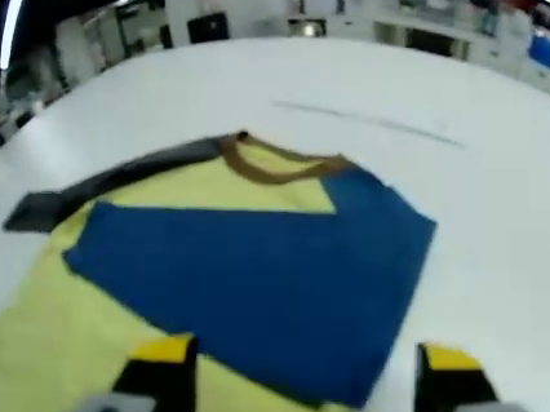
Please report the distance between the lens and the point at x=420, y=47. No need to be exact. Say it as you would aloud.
Two hundred thirty-six centimetres.

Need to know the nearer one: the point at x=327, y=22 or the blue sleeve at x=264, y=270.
The blue sleeve at x=264, y=270.

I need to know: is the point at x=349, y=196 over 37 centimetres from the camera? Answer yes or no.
No.

